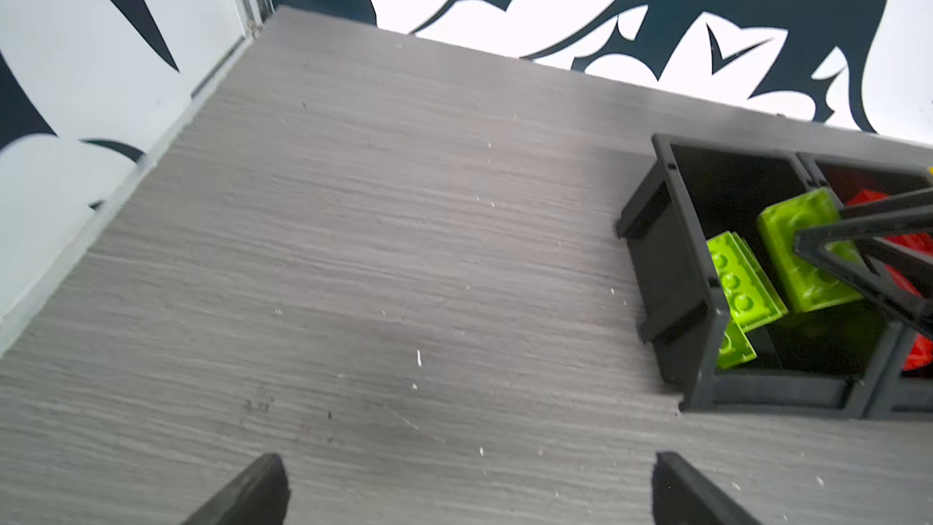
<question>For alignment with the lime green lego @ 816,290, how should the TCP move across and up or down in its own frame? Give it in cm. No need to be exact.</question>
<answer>Aligning the claw with the lime green lego @ 816,290 in the gripper's own frame takes 23 centimeters to the right and 4 centimeters down.</answer>
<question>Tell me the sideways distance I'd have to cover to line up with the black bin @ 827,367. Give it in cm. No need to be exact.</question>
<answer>Roughly 25 centimeters to the right for the black bin @ 827,367.</answer>
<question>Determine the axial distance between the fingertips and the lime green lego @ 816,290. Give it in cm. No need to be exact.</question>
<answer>Around 15 centimeters to go.</answer>
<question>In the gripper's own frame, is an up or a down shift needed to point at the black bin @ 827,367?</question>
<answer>For pointing at the black bin @ 827,367, the required vertical shift in the gripper frame is down.</answer>
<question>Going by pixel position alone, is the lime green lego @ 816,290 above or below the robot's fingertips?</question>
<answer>The lime green lego @ 816,290 appears above the robot's fingertips in the image.</answer>
